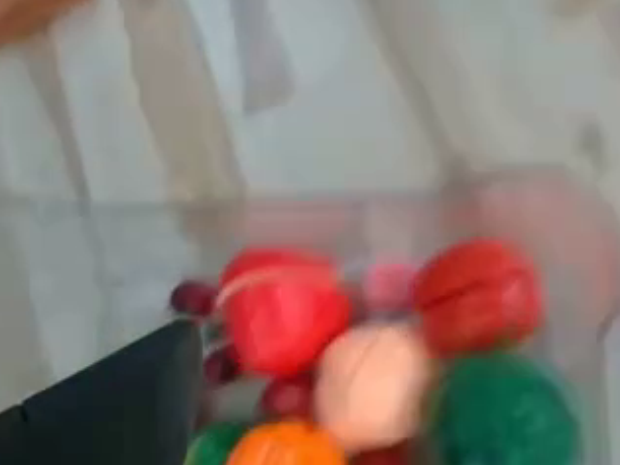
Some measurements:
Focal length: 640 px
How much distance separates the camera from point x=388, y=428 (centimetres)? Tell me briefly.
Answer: The depth at point x=388, y=428 is 25.4 centimeters.
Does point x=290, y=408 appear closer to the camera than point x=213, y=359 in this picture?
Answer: Yes
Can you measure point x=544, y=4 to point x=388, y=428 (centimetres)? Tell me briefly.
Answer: The 3D distance between point x=544, y=4 and point x=388, y=428 comes to 22.7 centimeters.
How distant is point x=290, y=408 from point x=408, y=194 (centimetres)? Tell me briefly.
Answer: Point x=408, y=194 and point x=290, y=408 sit about 12.1 centimeters from each other.
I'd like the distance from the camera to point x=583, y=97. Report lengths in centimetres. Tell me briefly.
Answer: The camera sees point x=583, y=97 at a depth of 30.7 centimeters.
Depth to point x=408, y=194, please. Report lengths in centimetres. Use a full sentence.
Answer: Seen from the camera, point x=408, y=194 lies at a depth of 32.2 centimeters.
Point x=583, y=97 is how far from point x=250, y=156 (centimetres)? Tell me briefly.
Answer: Between point x=250, y=156 and point x=583, y=97, the distance is 17.4 centimeters.
